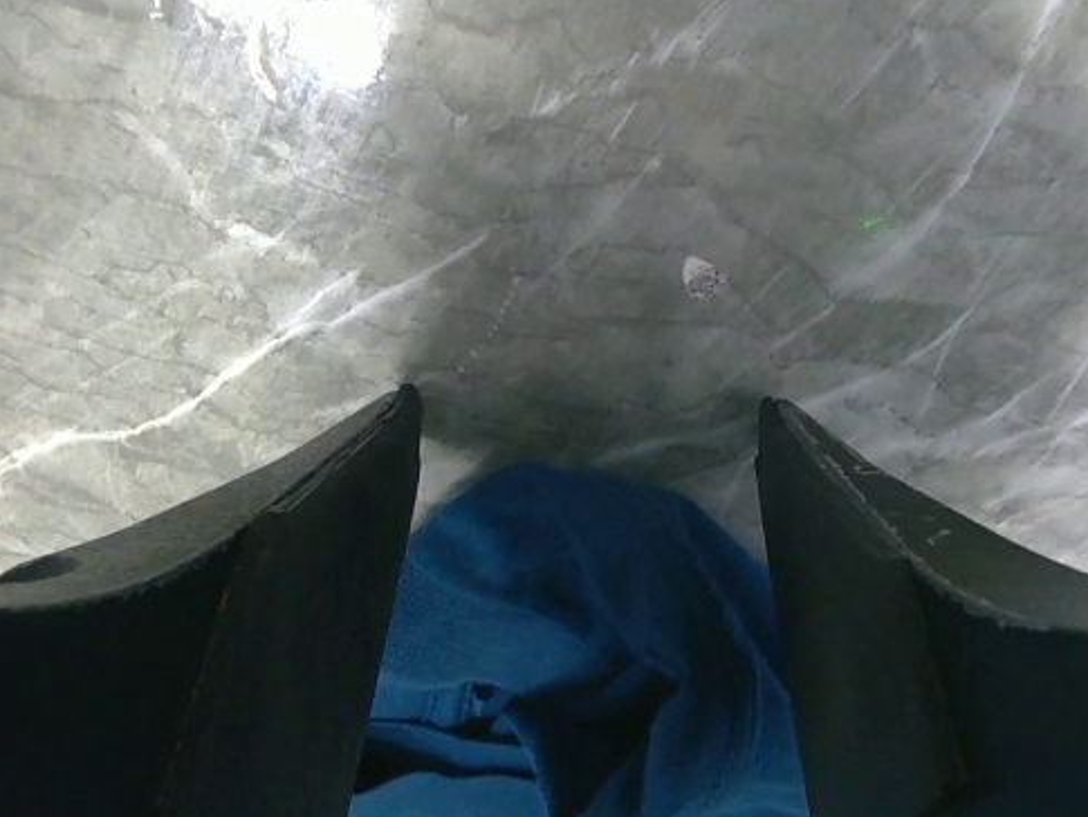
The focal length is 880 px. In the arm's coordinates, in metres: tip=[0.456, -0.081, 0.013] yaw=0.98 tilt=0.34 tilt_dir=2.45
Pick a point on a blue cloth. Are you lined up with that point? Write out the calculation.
Blue cloth: at (584, 685)
Spot straight below the gripper: (588, 405)
Gap right in the picture ≈ -0.001 m
Gap up in the picture ≈ -0.066 m
Picture right, in the arm's axes = (cos(yaw), sin(yaw)) = (cos(0.98), sin(0.98)) = (0.557, 0.830)
Picture up, in the arm's axes = (-sin(yaw), cos(yaw)) = (-0.830, 0.557)
Move = gap right × picture right + gap up × picture up = -0.001 × (0.557, 0.830) + (-0.066) × (-0.830, 0.557) = (0.054, -0.038) m
Goal = tip + move = (0.456, -0.081) + (0.054, -0.038) = (0.510, -0.119) m
Length of the move = √(0.054² + (-0.038)²) = 0.066 m
Lined up (within 0.02 m)? 0.066 ≥ 0.02, so no
